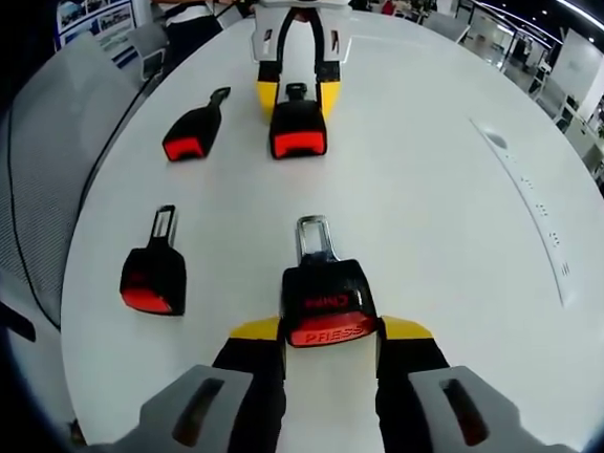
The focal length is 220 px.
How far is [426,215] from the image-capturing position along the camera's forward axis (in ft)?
0.530

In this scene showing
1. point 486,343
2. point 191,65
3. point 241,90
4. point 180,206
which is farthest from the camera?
point 191,65

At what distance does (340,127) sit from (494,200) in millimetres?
185

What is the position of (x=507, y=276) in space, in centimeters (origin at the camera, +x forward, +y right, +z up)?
(12.8, 17.7, -4.5)

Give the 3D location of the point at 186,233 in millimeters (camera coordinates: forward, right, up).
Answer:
(164, -94, -6)

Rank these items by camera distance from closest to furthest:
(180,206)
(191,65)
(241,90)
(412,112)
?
(180,206) → (412,112) → (241,90) → (191,65)

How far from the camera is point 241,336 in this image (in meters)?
0.085

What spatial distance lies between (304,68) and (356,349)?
15.33 inches

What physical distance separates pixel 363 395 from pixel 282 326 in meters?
0.071

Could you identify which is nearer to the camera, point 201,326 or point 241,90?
point 201,326

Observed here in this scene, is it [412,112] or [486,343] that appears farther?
[412,112]

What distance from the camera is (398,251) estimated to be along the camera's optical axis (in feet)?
0.487

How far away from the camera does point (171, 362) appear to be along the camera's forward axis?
4.51 inches

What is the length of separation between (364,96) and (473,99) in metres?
0.250

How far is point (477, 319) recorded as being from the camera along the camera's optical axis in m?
0.116

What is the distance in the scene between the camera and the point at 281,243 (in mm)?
156

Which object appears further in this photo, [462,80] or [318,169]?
[462,80]

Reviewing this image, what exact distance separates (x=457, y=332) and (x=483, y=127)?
30.5 cm

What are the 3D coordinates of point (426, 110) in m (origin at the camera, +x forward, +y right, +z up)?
(0.240, 0.166, 0.160)

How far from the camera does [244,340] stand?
82 millimetres

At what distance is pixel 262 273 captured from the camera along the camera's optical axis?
0.146 m

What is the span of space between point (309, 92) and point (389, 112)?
108mm

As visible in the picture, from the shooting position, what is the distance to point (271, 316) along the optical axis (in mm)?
132
